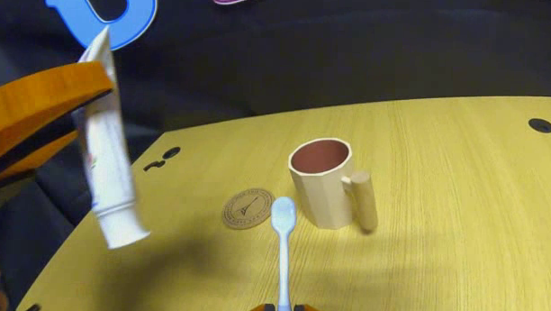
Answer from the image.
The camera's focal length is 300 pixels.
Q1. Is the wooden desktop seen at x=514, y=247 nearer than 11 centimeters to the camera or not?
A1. nope

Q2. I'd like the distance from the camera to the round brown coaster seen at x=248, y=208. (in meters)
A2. Depth: 0.428 meters.

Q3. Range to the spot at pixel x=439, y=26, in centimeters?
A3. I'd estimate 41.6 centimeters.

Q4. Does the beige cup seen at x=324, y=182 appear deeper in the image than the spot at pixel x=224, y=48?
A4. nope

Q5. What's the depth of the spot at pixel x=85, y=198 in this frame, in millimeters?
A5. Around 898 millimeters.

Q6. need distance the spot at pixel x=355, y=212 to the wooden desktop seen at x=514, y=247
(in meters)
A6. I get 0.204 meters.

